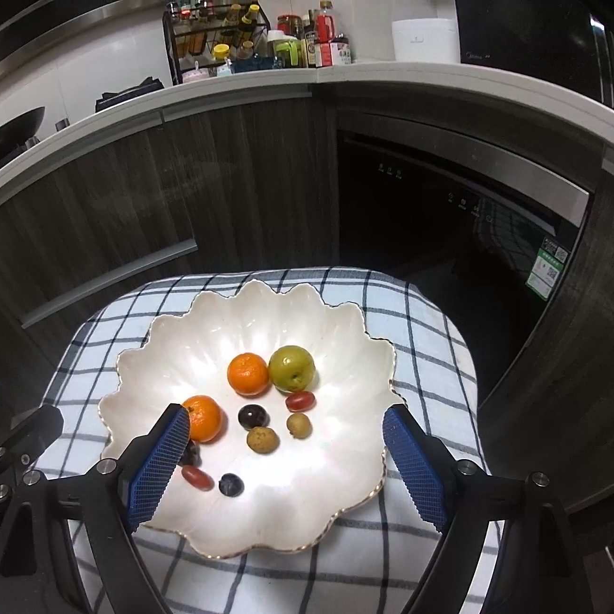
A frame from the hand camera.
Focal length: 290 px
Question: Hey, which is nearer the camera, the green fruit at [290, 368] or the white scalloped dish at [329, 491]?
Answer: The white scalloped dish.

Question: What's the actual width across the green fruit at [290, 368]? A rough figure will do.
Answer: 2 in.

